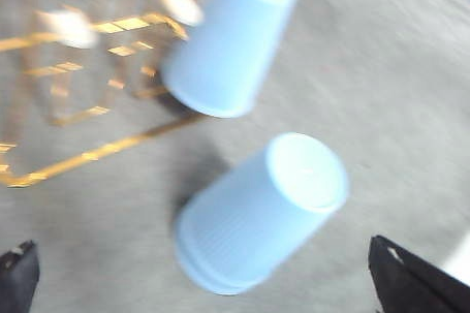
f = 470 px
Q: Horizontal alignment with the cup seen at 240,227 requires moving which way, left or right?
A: right
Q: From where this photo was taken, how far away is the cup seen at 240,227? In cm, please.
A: 31
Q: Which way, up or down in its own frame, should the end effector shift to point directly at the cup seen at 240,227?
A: down
